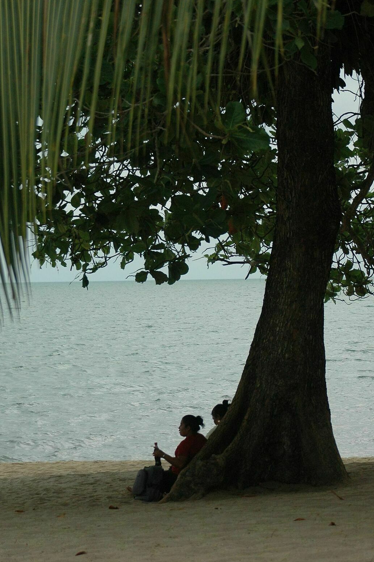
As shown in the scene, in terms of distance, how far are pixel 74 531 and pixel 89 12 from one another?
9.83 meters

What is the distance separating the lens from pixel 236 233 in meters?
17.4

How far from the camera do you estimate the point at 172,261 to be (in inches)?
496

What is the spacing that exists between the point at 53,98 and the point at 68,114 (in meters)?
0.13

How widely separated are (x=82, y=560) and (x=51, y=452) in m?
26.0

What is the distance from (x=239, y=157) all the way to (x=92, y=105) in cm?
1168

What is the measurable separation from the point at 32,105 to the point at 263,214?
15.4 meters

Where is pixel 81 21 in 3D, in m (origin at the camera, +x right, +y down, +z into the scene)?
(-0.18, -0.43, 2.18)

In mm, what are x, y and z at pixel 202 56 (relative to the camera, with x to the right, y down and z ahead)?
(131, -1845, 10750)

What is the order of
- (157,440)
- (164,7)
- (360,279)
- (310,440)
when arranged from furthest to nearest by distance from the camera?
1. (157,440)
2. (360,279)
3. (310,440)
4. (164,7)

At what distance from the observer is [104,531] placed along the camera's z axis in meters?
11.4

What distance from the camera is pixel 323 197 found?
1388 cm

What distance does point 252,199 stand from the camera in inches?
591

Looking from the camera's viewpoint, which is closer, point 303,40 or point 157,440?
point 303,40

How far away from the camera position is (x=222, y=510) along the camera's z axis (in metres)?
12.4

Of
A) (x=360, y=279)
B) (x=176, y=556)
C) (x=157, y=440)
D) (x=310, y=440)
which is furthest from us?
(x=157, y=440)

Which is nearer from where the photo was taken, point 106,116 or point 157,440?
point 106,116

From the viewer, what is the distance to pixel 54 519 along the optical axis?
12902mm

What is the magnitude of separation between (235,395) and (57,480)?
194 inches

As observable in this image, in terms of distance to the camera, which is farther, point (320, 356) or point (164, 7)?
point (320, 356)

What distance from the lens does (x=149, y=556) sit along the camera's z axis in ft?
31.2

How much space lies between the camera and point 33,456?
3397 cm

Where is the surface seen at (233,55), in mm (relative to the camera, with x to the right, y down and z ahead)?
(487, -2351, 13611)
